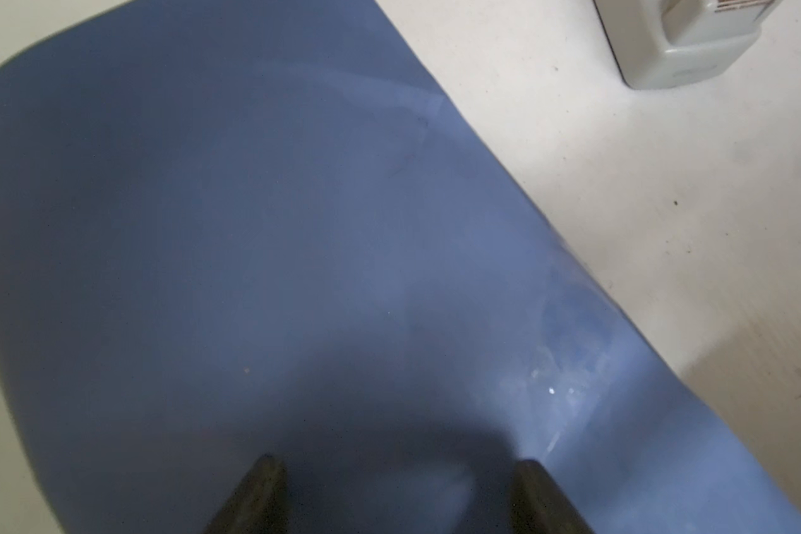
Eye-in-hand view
Input: Does the direction the gripper faces take it within 2 cm of the thin slate-blue wrapping paper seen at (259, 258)?
Output: no
Input: If the hand keeps moving straight where it points, how far until the fingertips are level with the thin slate-blue wrapping paper (cm)?
Output: 2.7 cm
